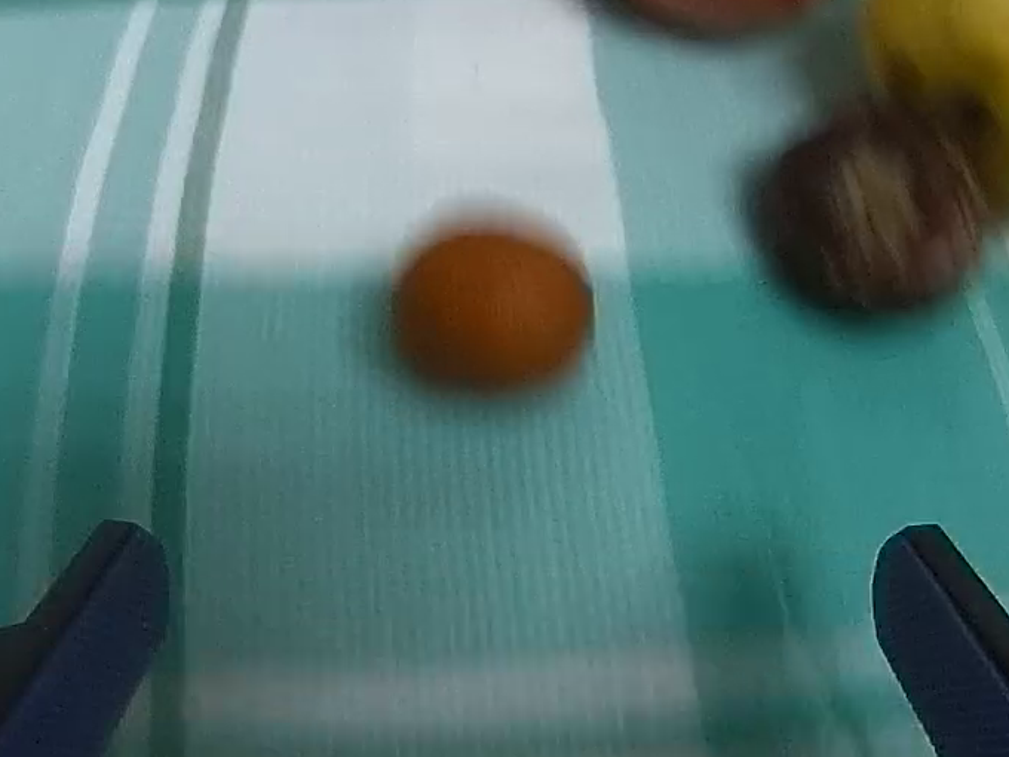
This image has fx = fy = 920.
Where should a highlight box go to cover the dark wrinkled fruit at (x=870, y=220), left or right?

right

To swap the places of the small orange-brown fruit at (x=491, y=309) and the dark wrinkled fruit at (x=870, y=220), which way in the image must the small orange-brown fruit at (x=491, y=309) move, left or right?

right

